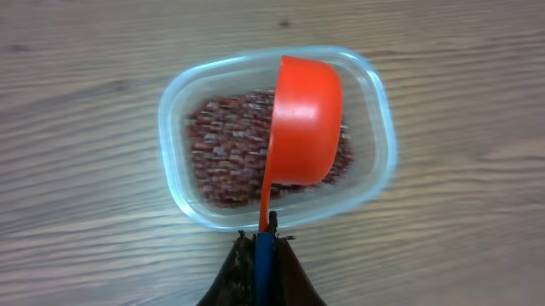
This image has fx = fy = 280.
Give the depth of the spot at pixel (96, 24) relative to the camera. (in inches) A rough figure will do. Say it as you would aloud. ten inches
Please tell me the depth of the spot at pixel (174, 60) as seen from the camera. (in inches) A rough figure will do. Say it as you would aloud. ten inches
Camera distance of the spot at pixel (303, 133)? (in inches) A rough figure will do. Say it as you would aloud. five inches
Let me know the depth of the spot at pixel (418, 228). (in inches) A rough figure will do. Say it as you would aloud. eleven inches
How far away from the viewer does the spot at pixel (521, 242) sit? (in inches) A rough figure will do. Say it as you would aloud. eleven inches
What's the camera depth reading for the spot at pixel (387, 31)? (in inches) A rough figure will do. Say it as you would aloud. eleven inches
distance from camera to the spot at pixel (235, 29)? (in inches) A rough figure will do. Say it as you would aloud. eleven inches
how far is the spot at pixel (521, 242) from the spot at pixel (387, 31) in real life
(in inches) A rough figure will do. Say it as you would aloud. ten inches
